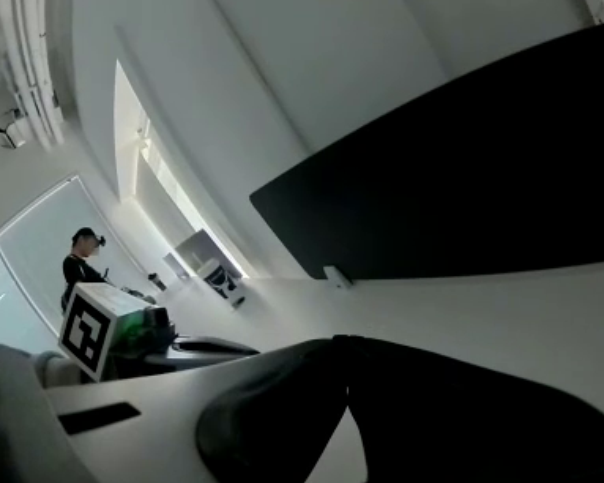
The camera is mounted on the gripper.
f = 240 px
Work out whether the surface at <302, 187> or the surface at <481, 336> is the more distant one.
The surface at <302, 187>
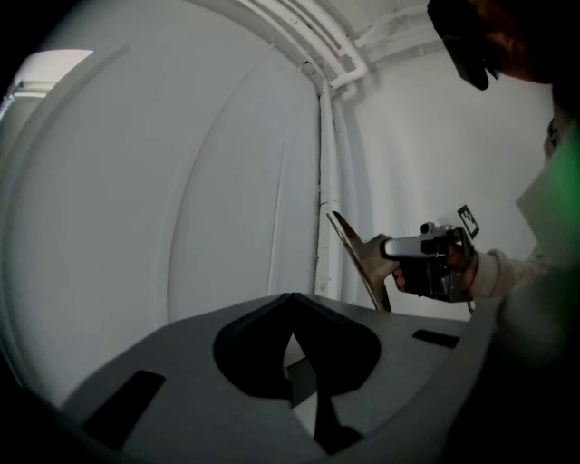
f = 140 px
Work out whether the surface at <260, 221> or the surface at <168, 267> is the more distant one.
The surface at <260, 221>
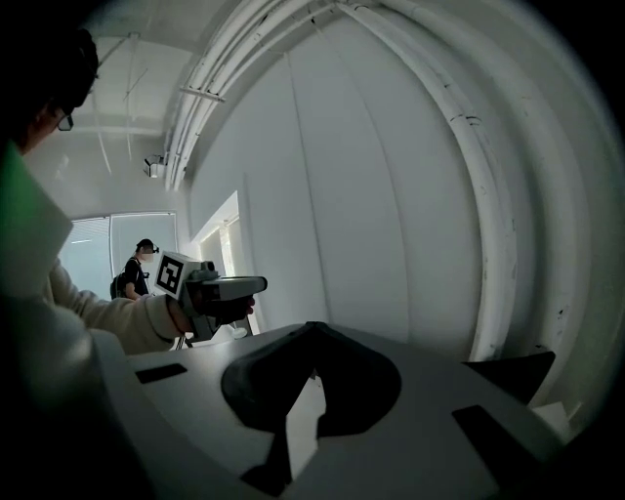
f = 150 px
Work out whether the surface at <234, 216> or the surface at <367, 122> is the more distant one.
The surface at <234, 216>
